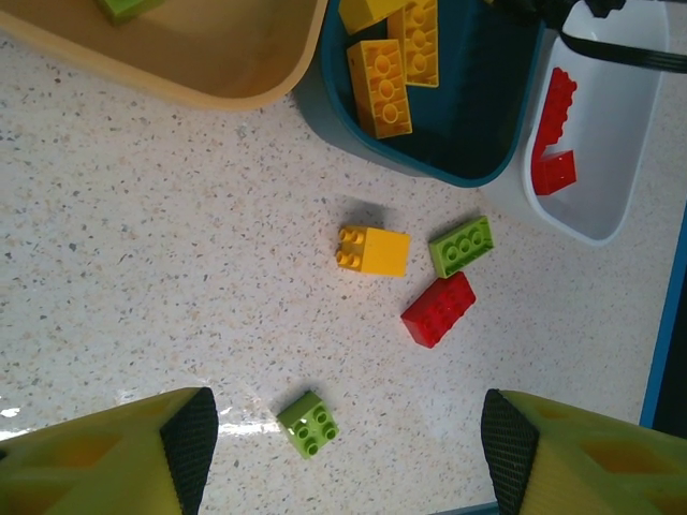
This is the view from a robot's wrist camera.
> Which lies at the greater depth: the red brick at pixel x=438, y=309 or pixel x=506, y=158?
the red brick at pixel x=438, y=309
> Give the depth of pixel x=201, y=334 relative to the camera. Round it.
around 26 cm
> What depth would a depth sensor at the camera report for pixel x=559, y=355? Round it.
around 47 cm
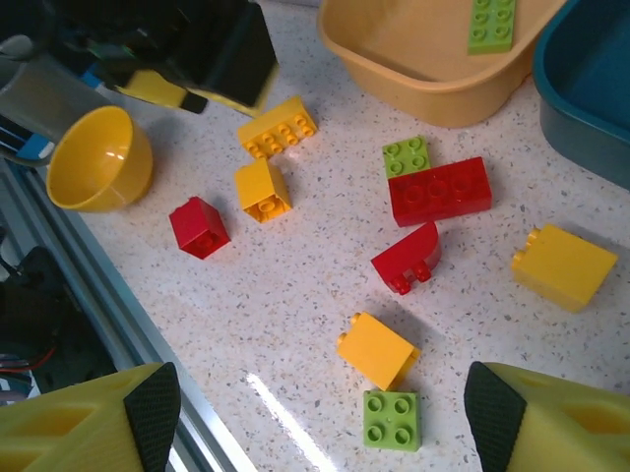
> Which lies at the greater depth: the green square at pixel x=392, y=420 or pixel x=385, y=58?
pixel x=385, y=58
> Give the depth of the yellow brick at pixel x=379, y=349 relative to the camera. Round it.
around 23 cm
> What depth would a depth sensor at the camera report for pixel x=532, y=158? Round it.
around 26 cm
